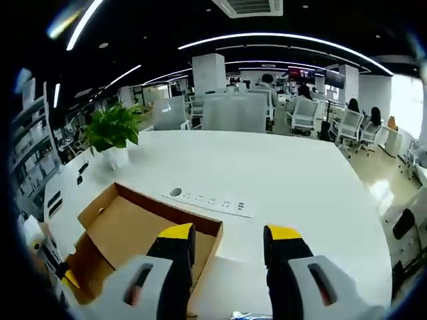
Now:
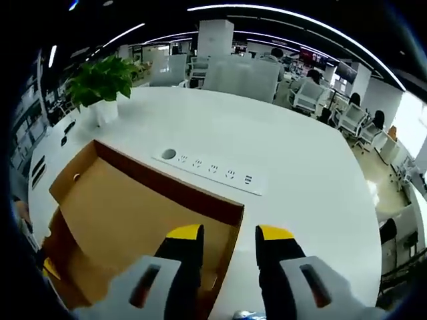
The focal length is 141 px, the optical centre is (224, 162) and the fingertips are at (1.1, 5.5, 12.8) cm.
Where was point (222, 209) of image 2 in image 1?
[210, 224]
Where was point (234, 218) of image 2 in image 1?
[215, 232]
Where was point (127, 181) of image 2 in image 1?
[142, 212]
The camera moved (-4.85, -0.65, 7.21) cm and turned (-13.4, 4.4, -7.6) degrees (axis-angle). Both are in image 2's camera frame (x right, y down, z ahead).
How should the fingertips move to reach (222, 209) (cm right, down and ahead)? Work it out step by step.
In image 1: (210, 224)
Lens distortion: too large to triangulate
Depth: about 14.9 cm
Right of the camera: about -0.2 cm
Down from the camera: about 5.2 cm
From the fingertips = (right, down, depth) - fingertips = (-0.2, 5.2, 14.9) - (1.1, 5.5, 12.8) = (-1.3, -0.3, 2.1) cm
Between the fingers? no
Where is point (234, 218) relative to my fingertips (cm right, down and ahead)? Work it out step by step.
In image 1: (215, 232)
Lens distortion: too large to triangulate
Depth: about 15.0 cm
Right of the camera: about 1.1 cm
Down from the camera: about 6.3 cm
From the fingertips = (right, down, depth) - fingertips = (1.1, 6.3, 15.0) - (1.1, 5.5, 12.8) = (0.0, 0.8, 2.2) cm
Between the fingers? no
